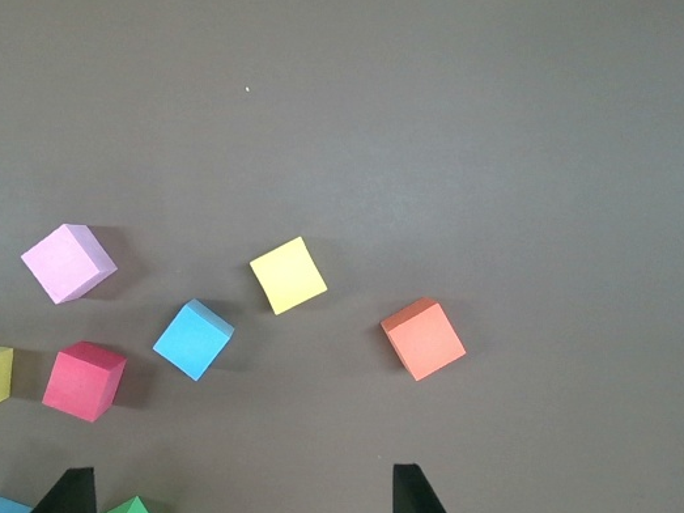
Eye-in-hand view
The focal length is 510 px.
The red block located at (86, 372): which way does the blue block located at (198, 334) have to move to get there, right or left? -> Left
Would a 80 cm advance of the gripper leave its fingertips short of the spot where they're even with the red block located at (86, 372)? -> No
